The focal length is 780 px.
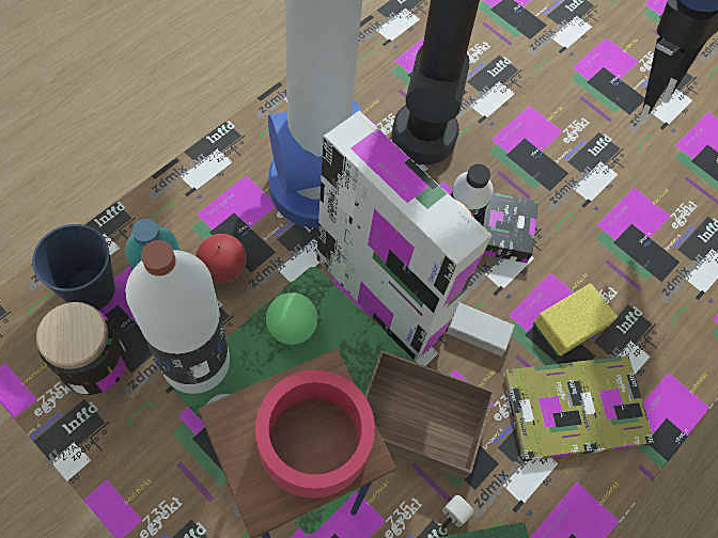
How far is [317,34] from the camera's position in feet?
2.619

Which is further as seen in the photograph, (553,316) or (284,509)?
(553,316)

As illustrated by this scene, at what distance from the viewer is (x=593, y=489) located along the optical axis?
97.9 cm

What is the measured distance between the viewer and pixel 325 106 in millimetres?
903

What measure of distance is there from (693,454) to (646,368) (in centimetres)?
79.3

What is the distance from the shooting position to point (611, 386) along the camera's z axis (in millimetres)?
1022

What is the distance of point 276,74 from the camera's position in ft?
6.796

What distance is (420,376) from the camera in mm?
1008

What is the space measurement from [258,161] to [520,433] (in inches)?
21.00

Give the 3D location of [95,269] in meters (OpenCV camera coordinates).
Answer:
(-0.355, 0.001, 1.052)

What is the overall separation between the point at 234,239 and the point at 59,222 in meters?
0.974

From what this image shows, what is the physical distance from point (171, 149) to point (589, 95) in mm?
1091

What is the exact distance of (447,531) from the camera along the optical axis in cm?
92.5

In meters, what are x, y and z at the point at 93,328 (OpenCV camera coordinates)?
(-0.307, 0.069, 0.902)

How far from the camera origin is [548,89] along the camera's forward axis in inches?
49.03

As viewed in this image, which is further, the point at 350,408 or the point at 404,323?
the point at 404,323

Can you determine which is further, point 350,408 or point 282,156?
point 282,156
